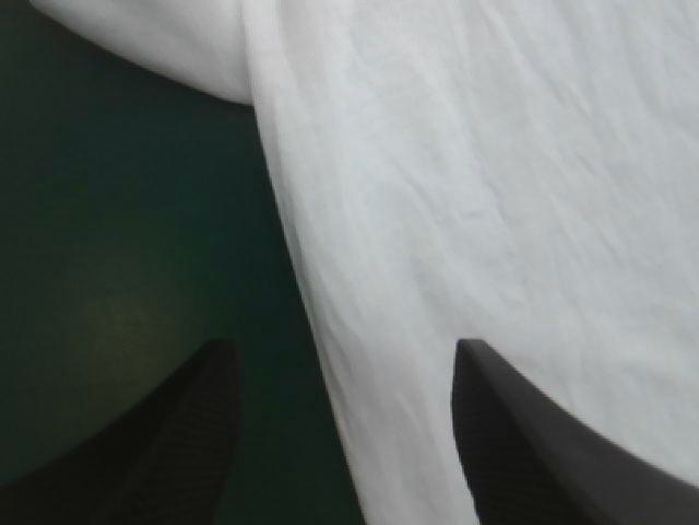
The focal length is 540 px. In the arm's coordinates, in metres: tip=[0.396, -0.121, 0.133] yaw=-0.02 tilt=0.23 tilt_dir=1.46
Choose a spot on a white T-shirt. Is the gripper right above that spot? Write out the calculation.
White T-shirt: pixel (484, 163)
Spot straight below the gripper: (347, 325)
Offset right in the picture ≈ 0.042 m
Offset up in the picture ≈ 0.046 m
Picture right, in the arm's axes = (cos(yaw), sin(yaw)) = (cos(-0.02), sin(-0.02)) = (1.000, -0.020)
Picture up, in the arm's axes = (-sin(yaw), cos(yaw)) = (0.020, 1.000)
Move = offset right · picture right + offset up · picture up = 0.042 · (1.000, -0.020) + 0.046 · (0.020, 1.000) = (0.043, 0.045) m
Goal = tip + move = (0.396, -0.121) + (0.043, 0.045) = (0.439, -0.076) m
Length of the move = √(0.043² + 0.045²) = 0.062 m
Lined up (within 0.02 m)? 0.062 ≥ 0.02, so no
